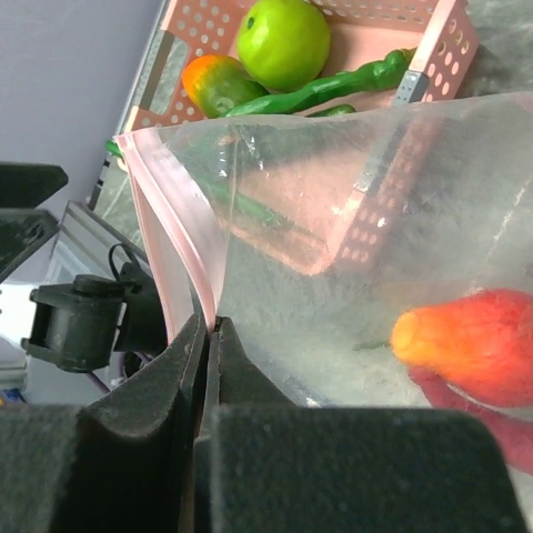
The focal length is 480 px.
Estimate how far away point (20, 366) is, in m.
0.78
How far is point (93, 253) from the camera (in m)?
0.68
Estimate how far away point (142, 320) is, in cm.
49.5
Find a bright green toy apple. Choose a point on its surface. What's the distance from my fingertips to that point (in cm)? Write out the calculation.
Where the fingertips would meet: pixel (210, 325), depth ≈ 14.9 cm
Bright green toy apple: pixel (284, 36), depth ≈ 39.3 cm
Forward = object depth - fingertip depth = 39.3 - 14.9 = 24.4 cm
Right of the fingertips ≈ 5.1 cm
Down from the fingertips ≈ -20.5 cm
Straight-line distance = sqrt(forward^2 + right^2 + down^2) = sqrt(24.4^2 + 5.1^2 + (-20.5)^2) = 32.3 cm
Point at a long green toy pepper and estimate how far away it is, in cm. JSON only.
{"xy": [379, 74], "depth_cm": 37.2}
